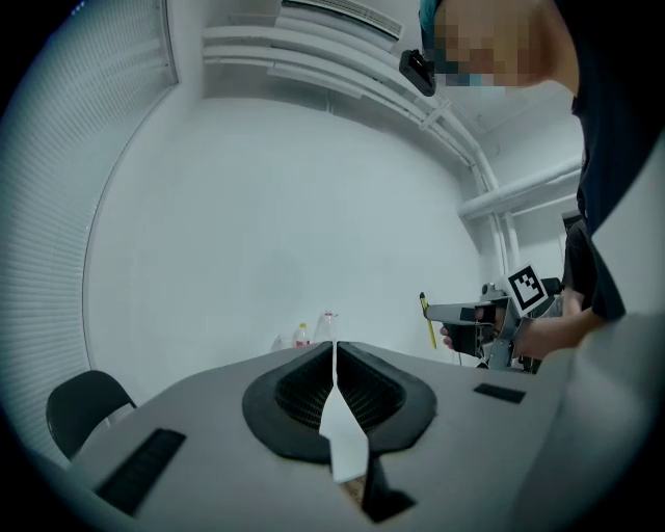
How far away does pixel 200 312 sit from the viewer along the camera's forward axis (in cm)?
59.8

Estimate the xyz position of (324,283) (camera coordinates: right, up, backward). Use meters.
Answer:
(-0.047, -0.095, -0.848)

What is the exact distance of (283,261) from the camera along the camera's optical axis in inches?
30.71

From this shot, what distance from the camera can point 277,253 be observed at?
776mm

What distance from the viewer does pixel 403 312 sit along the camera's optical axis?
102.7cm

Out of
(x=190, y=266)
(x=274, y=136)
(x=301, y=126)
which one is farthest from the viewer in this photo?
(x=301, y=126)

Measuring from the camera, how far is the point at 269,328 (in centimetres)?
71.4

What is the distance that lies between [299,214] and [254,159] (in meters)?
0.461

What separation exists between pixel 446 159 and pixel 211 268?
9.541ft

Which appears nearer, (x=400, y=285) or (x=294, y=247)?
(x=294, y=247)

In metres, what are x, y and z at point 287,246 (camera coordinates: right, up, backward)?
(-0.240, 0.100, -0.798)

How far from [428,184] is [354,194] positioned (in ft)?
3.282

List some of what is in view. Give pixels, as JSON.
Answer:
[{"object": "knife", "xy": [426, 320]}]

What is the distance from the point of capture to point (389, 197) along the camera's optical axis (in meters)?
1.115

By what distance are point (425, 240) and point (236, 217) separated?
4.512 feet

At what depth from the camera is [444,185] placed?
4.996 ft

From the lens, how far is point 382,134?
48.83 inches

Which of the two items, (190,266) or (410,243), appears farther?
(410,243)
